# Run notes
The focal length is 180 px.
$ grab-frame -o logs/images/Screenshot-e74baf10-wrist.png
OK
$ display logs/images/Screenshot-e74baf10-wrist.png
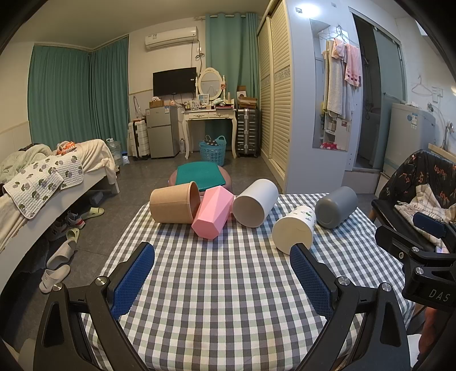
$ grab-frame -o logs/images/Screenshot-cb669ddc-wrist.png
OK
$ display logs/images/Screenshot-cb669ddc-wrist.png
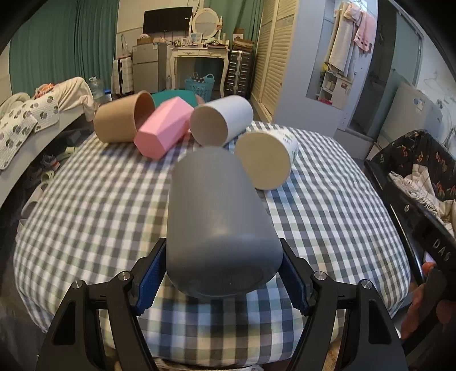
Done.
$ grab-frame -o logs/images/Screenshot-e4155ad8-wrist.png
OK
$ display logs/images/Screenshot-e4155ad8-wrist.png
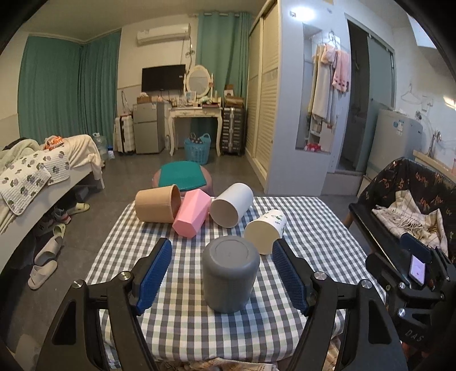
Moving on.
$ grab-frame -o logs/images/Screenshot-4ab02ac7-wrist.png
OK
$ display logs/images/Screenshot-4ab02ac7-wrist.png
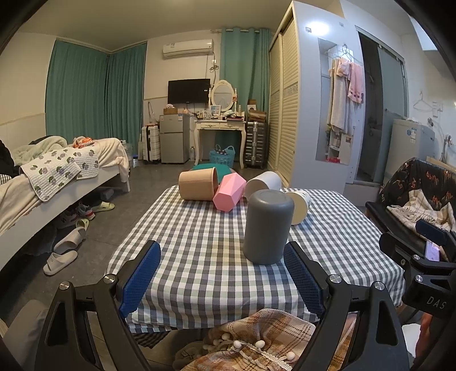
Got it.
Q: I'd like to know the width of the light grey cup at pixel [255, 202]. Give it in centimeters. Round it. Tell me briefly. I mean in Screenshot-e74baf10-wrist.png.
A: About 7 cm across.
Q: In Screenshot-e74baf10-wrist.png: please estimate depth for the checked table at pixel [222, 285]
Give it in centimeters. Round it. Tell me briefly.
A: Roughly 23 cm from the viewpoint.
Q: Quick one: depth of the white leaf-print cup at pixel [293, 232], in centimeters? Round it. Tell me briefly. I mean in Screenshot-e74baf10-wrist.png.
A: Approximately 26 cm.
